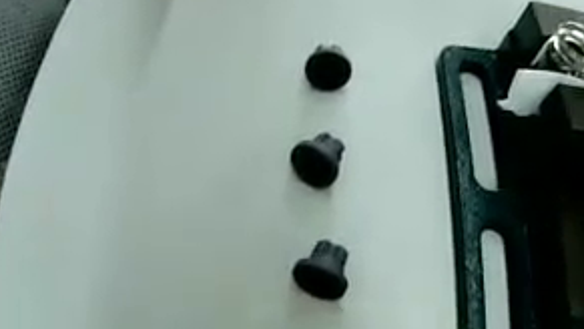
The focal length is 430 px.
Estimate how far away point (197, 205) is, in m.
0.153
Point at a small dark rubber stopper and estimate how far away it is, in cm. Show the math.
Pixel: (318, 273)
Opposite edges: (321, 241), (321, 297)
Size in the image = 297 - 241 = 56 px
Physical size ≈ 1.8 cm
Depth = focal length · physical size / size in the image = 430 · 1.8 / 56 = 13.8 cm
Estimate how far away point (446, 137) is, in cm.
16.2
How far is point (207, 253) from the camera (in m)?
0.147
